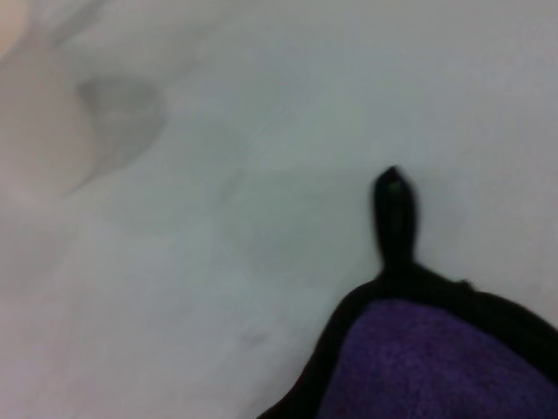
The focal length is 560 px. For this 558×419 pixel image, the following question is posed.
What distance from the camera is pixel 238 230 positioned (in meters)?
0.236

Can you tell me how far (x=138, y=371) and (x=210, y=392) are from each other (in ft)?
0.097

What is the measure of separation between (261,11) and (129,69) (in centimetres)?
7.7

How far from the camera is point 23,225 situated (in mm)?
260

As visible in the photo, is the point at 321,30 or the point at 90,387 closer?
the point at 90,387

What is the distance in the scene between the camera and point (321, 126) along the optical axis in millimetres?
258

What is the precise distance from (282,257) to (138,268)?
0.061m

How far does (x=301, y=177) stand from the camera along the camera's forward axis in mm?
245

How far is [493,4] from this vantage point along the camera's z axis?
281mm

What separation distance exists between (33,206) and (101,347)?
0.276ft

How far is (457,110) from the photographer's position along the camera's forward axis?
9.81 inches

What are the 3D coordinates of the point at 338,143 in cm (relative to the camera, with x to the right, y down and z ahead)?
(2.7, -2.9, 25.1)

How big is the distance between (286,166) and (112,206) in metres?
0.081

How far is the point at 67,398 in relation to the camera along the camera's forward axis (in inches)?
8.36

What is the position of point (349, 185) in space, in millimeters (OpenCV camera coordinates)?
(30, -10, 238)

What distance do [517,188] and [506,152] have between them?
1.8 centimetres

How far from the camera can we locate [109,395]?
210mm

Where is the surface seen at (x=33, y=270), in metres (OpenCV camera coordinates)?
(-0.106, 0.026, 0.246)

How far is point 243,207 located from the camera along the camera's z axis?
24.2cm
